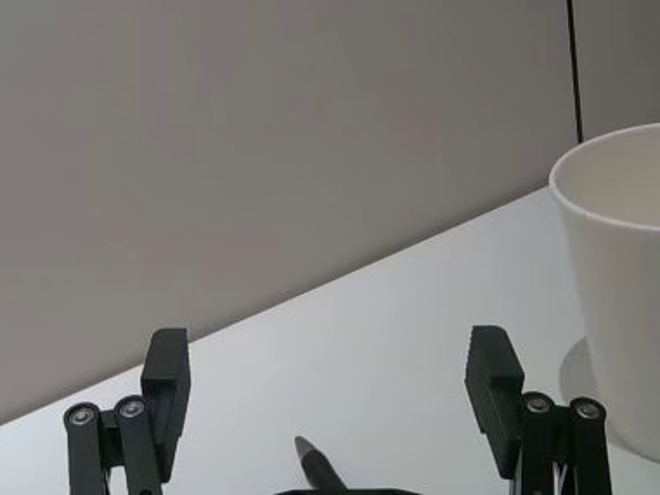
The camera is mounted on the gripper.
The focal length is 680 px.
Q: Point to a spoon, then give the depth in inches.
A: No spoon in this image
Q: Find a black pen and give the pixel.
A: (316, 459)
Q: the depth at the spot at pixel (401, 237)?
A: 18.5in
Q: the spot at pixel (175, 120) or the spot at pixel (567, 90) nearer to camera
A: The spot at pixel (175, 120)
